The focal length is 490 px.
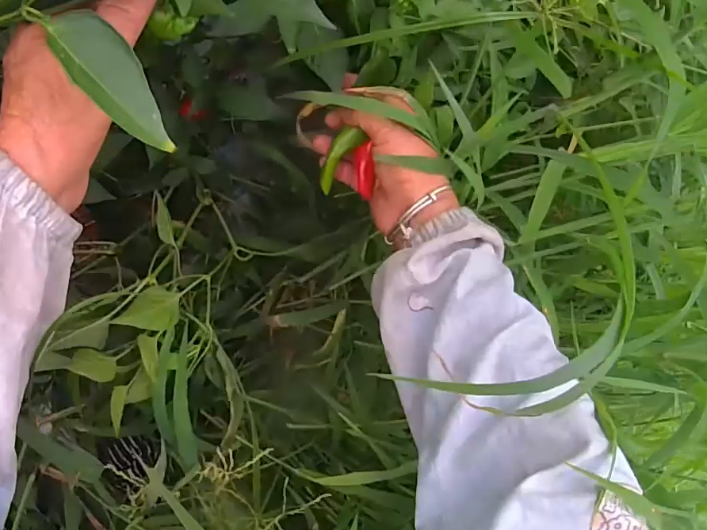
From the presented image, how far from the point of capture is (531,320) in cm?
28.4

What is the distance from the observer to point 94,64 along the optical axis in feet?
0.465

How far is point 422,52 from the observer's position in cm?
41.2

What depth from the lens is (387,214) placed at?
348 mm

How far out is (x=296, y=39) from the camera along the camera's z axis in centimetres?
29.2

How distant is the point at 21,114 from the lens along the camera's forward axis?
0.500 feet

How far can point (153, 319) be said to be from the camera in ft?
1.063

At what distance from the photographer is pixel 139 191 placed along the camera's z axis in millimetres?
434
